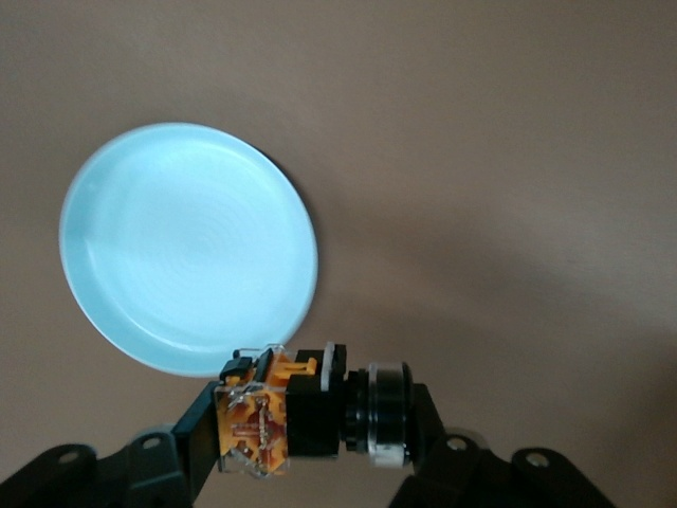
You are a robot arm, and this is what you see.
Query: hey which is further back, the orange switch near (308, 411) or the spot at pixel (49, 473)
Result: the orange switch near (308, 411)
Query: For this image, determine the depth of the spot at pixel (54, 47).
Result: approx. 28.1 cm
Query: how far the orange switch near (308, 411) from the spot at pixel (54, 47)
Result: approx. 31.0 cm
